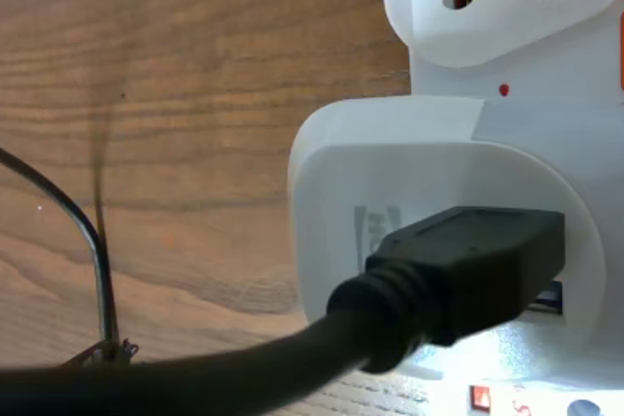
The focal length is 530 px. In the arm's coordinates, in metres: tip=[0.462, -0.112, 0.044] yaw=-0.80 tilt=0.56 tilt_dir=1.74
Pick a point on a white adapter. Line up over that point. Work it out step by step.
White adapter: at (408, 156)
Where the gripper would land: (469, 284)
Offset right in the picture ~ 0.009 m, after correcting for the viewing angle (in raw pixels, the point is left of the landing spot)
Offset up in the picture ~ 0.039 m
Picture right, in the arm's axes = (cos(yaw), sin(yaw)) = (cos(-0.80), sin(-0.80)) = (0.697, -0.717)
Picture up, in the arm's axes = (-sin(yaw), cos(yaw)) = (0.717, 0.697)
Move = offset right * picture right + offset up * picture up = 0.009 * (0.697, -0.717) + 0.039 * (0.717, 0.697) = (0.034, 0.021) m
New position = tip + move = (0.462, -0.112) + (0.034, 0.021) = (0.496, -0.091) m
Distance to move = sqrt(0.034**2 + 0.021**2) = 0.040 m
Lined up before the move (within 0.02 m)? 0.040 >= 0.02, so no
